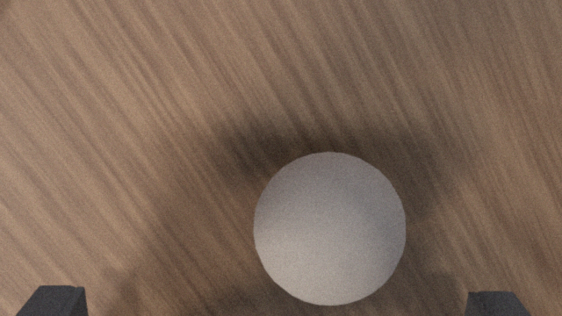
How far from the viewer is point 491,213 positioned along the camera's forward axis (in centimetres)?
17.1

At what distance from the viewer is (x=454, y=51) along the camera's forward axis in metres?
0.150

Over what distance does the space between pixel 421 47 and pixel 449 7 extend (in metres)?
0.012

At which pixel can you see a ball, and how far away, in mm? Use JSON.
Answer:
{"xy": [329, 228], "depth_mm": 127}

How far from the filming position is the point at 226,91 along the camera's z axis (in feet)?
0.499

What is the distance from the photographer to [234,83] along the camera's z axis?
15.1 cm

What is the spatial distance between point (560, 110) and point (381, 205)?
0.066m

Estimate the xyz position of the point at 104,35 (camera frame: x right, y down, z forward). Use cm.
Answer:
(-4.6, -3.2, 14.5)

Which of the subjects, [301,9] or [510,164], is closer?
[301,9]

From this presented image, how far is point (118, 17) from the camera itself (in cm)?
14.3

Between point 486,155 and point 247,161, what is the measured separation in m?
0.070

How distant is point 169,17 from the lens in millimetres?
144

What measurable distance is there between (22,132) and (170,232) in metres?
0.050

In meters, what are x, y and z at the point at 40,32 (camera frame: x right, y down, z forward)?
(-0.062, -0.032, 0.144)

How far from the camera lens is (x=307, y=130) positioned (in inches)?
6.20

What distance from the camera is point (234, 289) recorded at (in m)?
0.178

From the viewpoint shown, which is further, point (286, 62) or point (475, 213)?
point (475, 213)
